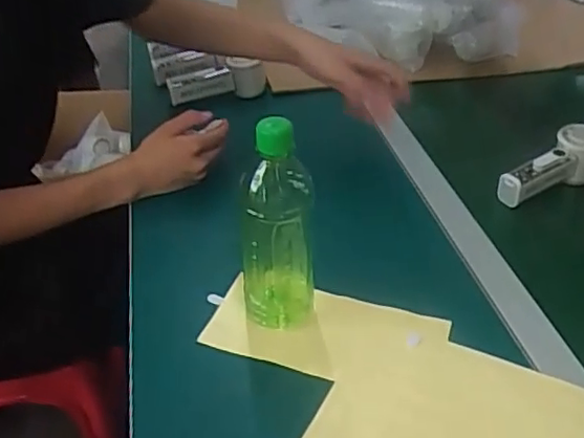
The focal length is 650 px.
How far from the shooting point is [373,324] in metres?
0.619

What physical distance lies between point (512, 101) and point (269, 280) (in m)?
0.739

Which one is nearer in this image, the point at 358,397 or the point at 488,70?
the point at 358,397

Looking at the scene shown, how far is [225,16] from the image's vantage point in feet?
2.749

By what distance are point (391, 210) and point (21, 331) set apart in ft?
1.808

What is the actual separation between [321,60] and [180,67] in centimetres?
34.4

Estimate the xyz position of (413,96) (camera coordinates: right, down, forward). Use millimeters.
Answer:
(209, -211, 1118)

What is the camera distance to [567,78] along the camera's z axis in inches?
45.21

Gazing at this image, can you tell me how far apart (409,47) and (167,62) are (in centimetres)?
40.4

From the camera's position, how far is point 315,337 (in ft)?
1.966

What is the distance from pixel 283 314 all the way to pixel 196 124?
289 millimetres

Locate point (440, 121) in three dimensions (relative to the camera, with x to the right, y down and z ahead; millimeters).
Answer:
(272, -179, 1187)

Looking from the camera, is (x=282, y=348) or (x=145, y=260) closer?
(x=282, y=348)

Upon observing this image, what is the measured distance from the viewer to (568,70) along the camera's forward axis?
113.4 centimetres

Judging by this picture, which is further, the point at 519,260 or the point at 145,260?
the point at 519,260

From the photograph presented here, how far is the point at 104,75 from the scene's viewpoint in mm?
1878

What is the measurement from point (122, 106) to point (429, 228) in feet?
3.105

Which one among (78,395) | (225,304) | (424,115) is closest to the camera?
(225,304)

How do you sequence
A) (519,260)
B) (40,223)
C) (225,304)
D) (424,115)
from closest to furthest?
(225,304) < (40,223) < (519,260) < (424,115)

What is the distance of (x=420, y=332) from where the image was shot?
1.977 ft

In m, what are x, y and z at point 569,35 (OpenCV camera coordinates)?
(0.467, -0.310, 1.097)

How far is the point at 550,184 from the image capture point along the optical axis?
0.795 metres

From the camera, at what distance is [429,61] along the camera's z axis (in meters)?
1.069
